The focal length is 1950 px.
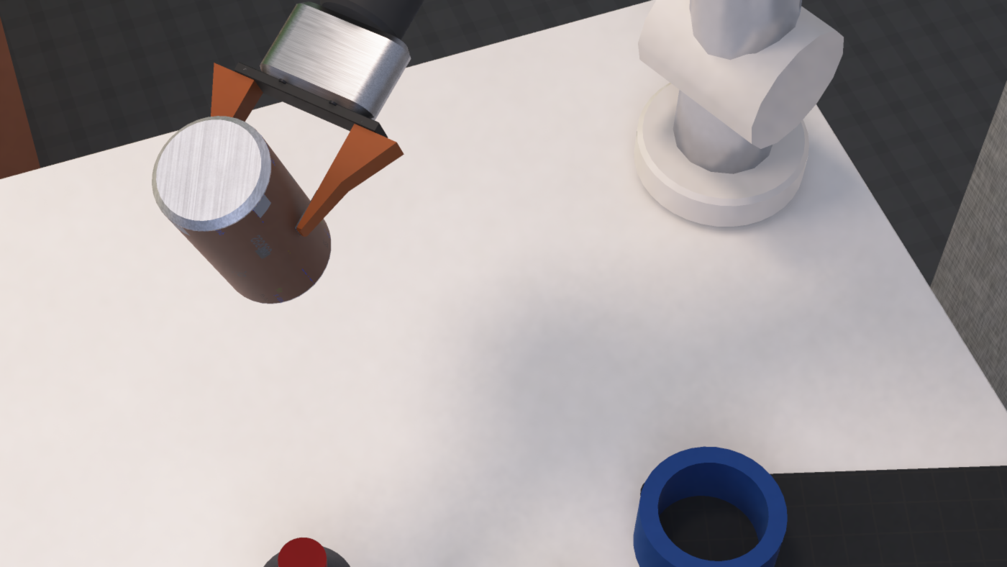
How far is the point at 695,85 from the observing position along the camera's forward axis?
1.433 m

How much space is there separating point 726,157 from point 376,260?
28.2 cm

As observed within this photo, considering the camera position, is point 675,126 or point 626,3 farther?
point 626,3

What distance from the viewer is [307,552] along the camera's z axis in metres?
1.202

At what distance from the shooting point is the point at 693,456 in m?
1.354

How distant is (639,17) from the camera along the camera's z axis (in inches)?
65.12

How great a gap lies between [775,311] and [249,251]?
1.832 feet

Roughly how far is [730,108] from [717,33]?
60 millimetres

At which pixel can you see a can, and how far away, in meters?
[240, 209], 1.013 meters

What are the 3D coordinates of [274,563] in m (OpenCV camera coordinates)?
(-0.145, 0.177, 1.229)

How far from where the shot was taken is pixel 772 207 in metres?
1.523

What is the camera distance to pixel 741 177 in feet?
4.969

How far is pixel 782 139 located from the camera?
1538 mm

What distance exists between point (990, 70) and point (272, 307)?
1560 millimetres

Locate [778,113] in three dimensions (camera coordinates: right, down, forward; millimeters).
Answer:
(203, -125, 1434)

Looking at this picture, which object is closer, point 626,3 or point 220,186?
point 220,186

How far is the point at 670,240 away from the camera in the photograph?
152.1 cm

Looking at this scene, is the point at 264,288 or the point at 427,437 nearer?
the point at 264,288
